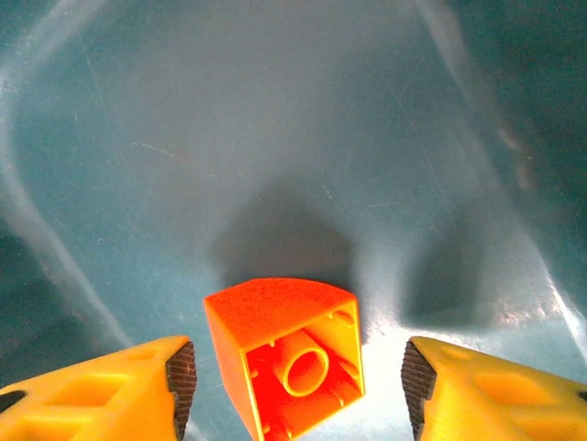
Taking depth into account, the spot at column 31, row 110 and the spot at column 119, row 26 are 4 centimeters apart.
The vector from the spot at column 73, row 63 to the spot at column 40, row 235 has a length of 6 centimeters.
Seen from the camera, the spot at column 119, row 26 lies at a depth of 9 centimeters.
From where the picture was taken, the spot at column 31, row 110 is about 10 centimeters away.
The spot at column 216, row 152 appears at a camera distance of 10 centimeters.
